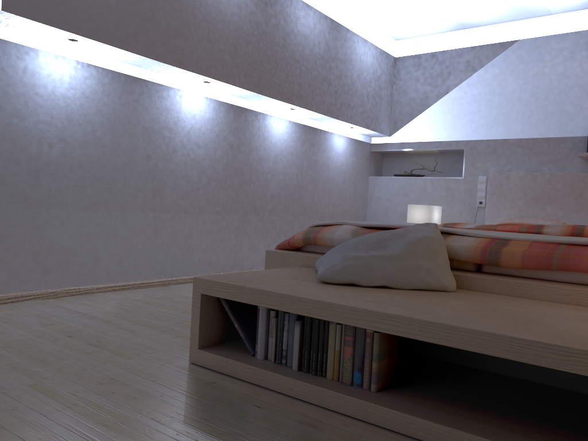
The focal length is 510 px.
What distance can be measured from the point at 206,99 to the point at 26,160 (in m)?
1.34

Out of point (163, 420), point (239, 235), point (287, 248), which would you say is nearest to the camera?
point (163, 420)

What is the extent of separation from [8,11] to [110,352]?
5.32 feet

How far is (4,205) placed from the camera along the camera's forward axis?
8.37 ft

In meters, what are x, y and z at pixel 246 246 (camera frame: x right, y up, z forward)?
(-0.37, -0.20, 4.01)

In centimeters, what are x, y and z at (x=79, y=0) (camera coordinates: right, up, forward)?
(-108, 111, 257)

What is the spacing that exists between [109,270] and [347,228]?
155cm

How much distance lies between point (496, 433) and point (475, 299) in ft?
1.68

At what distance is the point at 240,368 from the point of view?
1.65 m

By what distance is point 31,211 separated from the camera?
2.66m

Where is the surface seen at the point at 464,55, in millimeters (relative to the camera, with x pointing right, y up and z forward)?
(1645, 1595, 4919)

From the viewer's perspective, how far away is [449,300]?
1.59m

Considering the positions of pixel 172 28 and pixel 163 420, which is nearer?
pixel 163 420

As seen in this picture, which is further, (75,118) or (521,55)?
(521,55)

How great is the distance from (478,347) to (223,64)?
272 cm

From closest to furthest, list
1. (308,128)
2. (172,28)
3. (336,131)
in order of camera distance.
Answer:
(172,28) < (308,128) < (336,131)

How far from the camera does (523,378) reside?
64.8 inches

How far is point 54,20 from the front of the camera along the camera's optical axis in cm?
247

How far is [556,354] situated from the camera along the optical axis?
1.10 metres

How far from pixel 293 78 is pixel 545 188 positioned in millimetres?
2348

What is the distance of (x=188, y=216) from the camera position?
351cm

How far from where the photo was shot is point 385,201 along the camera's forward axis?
5.40m

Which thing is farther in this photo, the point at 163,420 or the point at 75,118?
the point at 75,118
